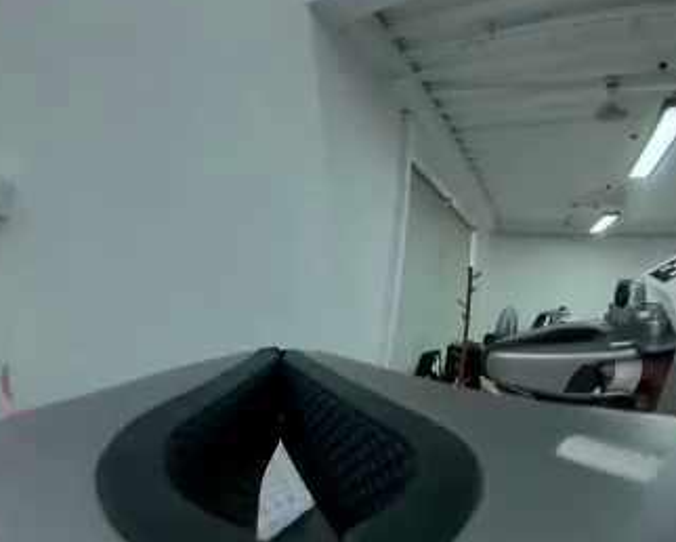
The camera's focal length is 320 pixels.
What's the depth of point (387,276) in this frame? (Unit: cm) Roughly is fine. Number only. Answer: 198
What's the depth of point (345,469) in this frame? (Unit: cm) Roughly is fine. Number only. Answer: 9
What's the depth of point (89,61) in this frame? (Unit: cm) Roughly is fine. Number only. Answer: 47
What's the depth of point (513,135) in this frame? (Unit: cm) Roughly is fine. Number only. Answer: 253
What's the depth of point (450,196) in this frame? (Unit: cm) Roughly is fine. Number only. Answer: 351
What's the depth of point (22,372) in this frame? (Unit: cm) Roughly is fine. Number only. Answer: 48
